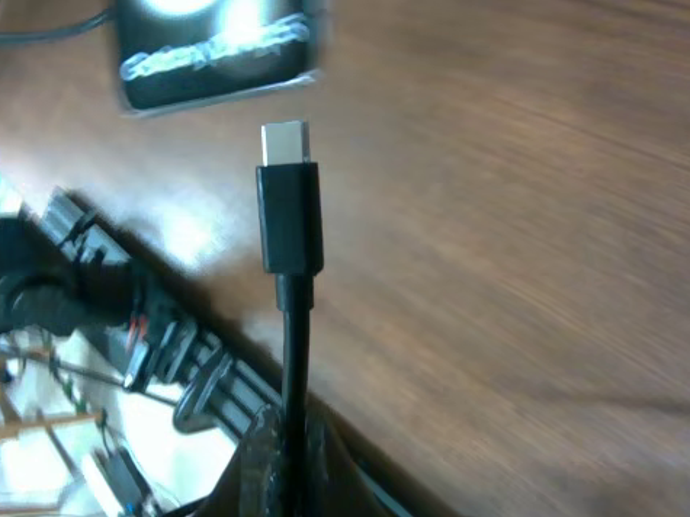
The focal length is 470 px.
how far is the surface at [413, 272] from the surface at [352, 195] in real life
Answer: roughly 7.7 cm
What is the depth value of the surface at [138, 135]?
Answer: Maybe 49.3 cm.
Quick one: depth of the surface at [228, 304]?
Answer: Depth: 41.0 cm.
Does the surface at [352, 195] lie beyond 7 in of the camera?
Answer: Yes
